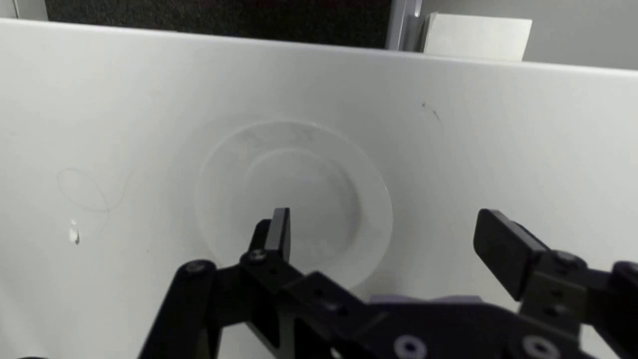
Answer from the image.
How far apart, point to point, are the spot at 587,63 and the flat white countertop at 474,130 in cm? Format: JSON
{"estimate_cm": 25.3}

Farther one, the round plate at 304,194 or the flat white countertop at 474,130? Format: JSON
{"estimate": "round plate"}

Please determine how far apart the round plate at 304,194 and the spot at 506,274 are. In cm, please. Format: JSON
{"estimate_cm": 20.7}

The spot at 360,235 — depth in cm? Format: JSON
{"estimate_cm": 32.4}

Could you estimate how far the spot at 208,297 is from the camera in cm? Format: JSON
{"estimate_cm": 9.5}

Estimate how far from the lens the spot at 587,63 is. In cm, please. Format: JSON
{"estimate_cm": 40.6}

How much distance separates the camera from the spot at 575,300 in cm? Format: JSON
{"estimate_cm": 8.8}

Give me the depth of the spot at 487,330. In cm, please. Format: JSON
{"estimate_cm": 7.7}

